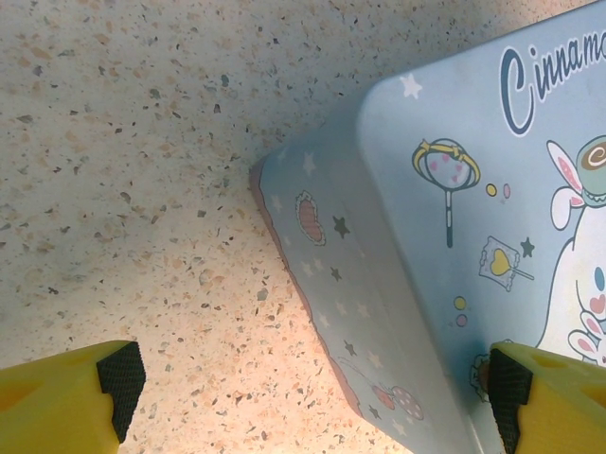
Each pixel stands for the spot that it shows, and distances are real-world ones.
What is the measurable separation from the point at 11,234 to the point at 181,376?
7.0 centimetres

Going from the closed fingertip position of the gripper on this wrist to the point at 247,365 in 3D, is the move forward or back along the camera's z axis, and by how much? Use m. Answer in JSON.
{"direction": "forward", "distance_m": 0.047}

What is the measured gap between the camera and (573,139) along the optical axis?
0.359 ft

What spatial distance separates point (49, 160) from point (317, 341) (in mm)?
117

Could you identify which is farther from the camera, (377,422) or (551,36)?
(377,422)

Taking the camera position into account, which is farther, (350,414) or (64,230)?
(350,414)

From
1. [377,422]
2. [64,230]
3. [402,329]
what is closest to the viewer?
[402,329]

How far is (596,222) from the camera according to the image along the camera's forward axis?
0.378 ft

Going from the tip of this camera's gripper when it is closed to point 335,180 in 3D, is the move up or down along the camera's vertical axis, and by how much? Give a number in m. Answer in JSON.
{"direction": "up", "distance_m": 0.046}

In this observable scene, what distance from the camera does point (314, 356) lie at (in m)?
0.15

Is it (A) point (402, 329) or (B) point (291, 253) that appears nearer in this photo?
(A) point (402, 329)

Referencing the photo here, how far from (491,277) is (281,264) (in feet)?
0.26

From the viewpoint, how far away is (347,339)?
0.420 ft

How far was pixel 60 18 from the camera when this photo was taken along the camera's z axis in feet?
0.38

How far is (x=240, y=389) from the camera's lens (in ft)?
0.45

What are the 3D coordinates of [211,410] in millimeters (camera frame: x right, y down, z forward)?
(-33, 67, 133)

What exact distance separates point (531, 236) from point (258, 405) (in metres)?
0.11

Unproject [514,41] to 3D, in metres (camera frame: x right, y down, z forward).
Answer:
(0.057, -0.050, 0.097)

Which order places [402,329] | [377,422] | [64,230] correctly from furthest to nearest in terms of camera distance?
[377,422] > [64,230] > [402,329]

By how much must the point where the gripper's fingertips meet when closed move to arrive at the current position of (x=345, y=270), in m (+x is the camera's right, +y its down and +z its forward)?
(0.011, -0.022, 0.013)

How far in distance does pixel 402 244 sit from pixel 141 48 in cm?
11.3

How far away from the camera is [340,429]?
0.16 metres

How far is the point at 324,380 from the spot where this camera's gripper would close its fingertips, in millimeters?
69

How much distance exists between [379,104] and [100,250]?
3.84 inches

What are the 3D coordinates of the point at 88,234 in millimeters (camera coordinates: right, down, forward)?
(-69, 2, 118)

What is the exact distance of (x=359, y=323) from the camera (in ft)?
0.38

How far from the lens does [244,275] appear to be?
14.1 cm
